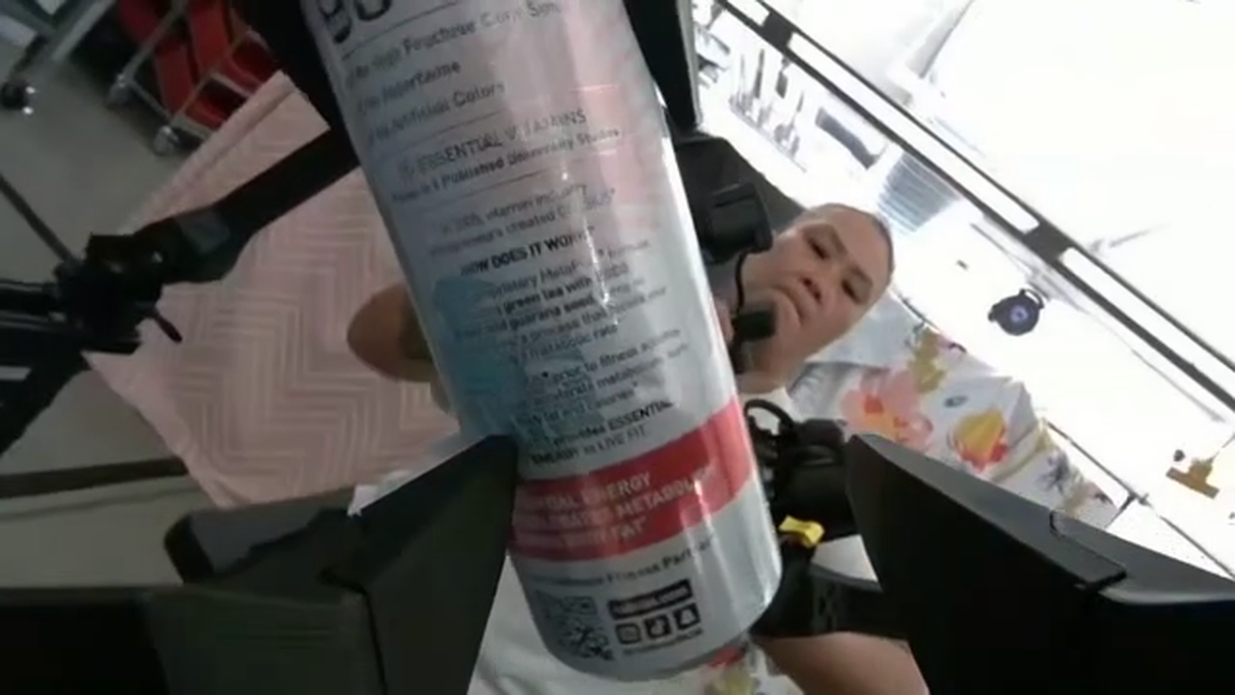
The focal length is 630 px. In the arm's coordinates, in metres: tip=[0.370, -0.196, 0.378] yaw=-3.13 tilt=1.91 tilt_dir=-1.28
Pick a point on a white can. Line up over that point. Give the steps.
White can: pixel (494, 89)
Where the gripper would land: (681, 461)
Gap right in the image ≈ -0.062 m
Gap up in the image ≈ -0.012 m, ignoring height (the point only appears above the landing spot because of the viewpoint)
Image right, in the arm's axes = (cos(yaw), sin(yaw)) = (cos(-3.13), sin(-3.13)) = (-1.000, -0.012)
Image up, in the arm's axes = (-sin(yaw), cos(yaw)) = (0.012, -1.000)
Move = gap right × image right + gap up × image up = -0.062 × (-1.000, -0.012) + (-0.012) × (0.012, -1.000) = (0.062, 0.013) m
Target = tip + move = (0.370, -0.196) + (0.062, 0.013) = (0.432, -0.183) m
Length of the move = √(0.062² + 0.013²) = 0.063 m
Lined up already (within 0.02 m)? 0.063 ≥ 0.02, so no
